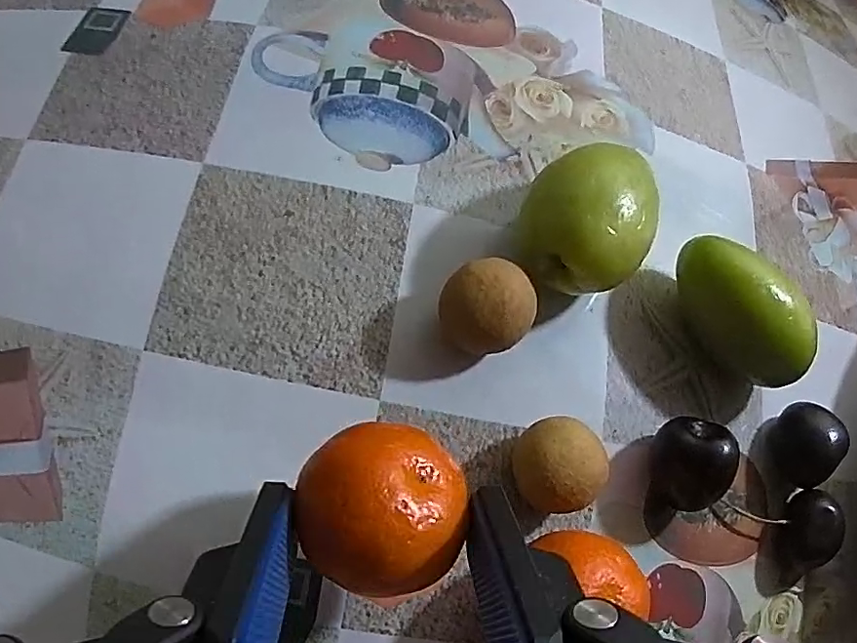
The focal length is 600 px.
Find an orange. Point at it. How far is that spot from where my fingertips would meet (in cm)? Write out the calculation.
Where the fingertips would meet: at (373, 497), depth ~ 13.1 cm
Orange: at (377, 498), depth ~ 10.8 cm
Ahead = object depth - fingertip depth = 10.8 - 13.1 = -2.3 cm
Right of the fingertips ~ 0.1 cm
Down from the fingertips ~ -0.6 cm
Total distance = sqrt(ahead**2 + right**2 + down**2) = sqrt((-2.3)**2 + 0.1**2 + (-0.6)**2) = 2.4 cm
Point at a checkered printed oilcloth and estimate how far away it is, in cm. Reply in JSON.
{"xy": [405, 88], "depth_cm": 19.1}
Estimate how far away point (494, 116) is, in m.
0.193
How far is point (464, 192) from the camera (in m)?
0.184
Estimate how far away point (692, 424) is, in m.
0.153
